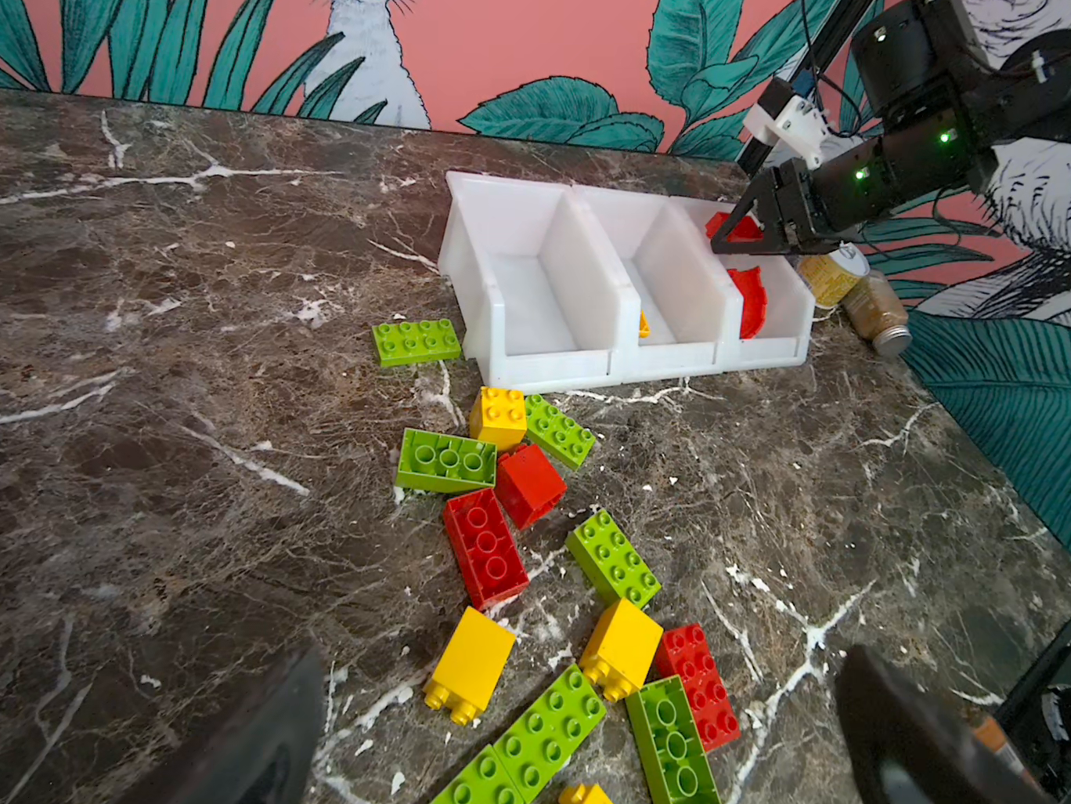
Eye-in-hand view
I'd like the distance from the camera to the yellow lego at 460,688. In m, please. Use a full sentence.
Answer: The camera sees the yellow lego at 460,688 at a depth of 0.27 metres.
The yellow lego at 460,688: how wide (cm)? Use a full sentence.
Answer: A gripper closing on the yellow lego at 460,688 needs an opening of about 3 centimetres.
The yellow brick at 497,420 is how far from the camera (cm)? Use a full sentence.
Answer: Measured from the camera, the yellow brick at 497,420 is 37 centimetres away.
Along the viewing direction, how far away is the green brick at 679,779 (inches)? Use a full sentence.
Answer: The z-distance from the camera to the green brick at 679,779 is 12 inches.
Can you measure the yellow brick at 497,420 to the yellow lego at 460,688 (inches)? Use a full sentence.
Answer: As the crow flies, the yellow brick at 497,420 to the yellow lego at 460,688 is 6 inches.
